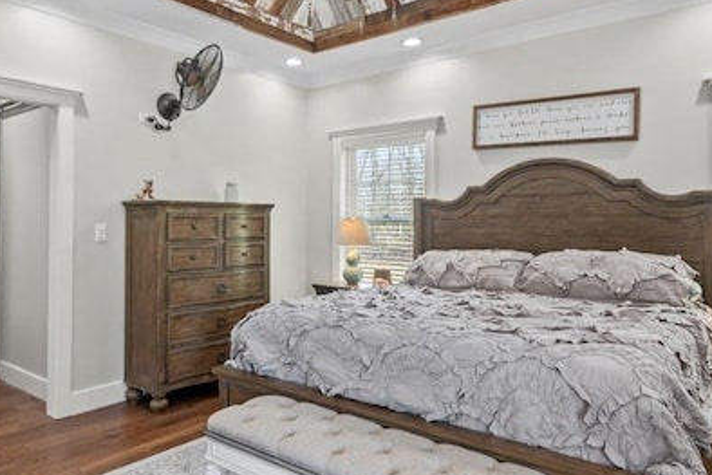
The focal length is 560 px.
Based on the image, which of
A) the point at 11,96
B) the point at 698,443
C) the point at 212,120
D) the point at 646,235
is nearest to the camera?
the point at 698,443

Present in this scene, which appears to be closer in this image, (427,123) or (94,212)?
(94,212)

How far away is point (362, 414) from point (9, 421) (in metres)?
2.54

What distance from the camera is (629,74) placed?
399 cm

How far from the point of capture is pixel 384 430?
2.29 metres

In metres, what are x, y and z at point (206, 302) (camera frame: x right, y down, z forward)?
(-1.14, 0.49, 4.13)

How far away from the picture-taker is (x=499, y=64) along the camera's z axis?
4490 millimetres

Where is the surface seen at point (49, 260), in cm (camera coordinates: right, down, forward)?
(-215, 17, 369)

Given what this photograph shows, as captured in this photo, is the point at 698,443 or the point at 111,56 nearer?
the point at 698,443

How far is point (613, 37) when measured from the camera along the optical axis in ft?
13.2

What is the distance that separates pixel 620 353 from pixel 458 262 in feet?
6.28

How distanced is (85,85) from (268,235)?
1816 millimetres

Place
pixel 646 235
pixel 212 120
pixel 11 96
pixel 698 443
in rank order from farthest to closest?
1. pixel 212 120
2. pixel 646 235
3. pixel 11 96
4. pixel 698 443

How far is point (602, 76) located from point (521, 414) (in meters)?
2.85

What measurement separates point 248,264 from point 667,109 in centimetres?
316

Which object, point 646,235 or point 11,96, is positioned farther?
point 646,235

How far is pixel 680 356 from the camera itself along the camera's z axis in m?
2.41

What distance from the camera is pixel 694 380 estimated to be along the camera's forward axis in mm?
2441

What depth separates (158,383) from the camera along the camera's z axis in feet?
12.5

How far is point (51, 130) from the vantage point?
365 cm

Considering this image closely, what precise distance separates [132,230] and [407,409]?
2584 millimetres

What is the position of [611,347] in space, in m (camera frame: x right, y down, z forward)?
(0.94, 0.41, 2.21)

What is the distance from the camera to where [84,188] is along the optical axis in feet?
12.3
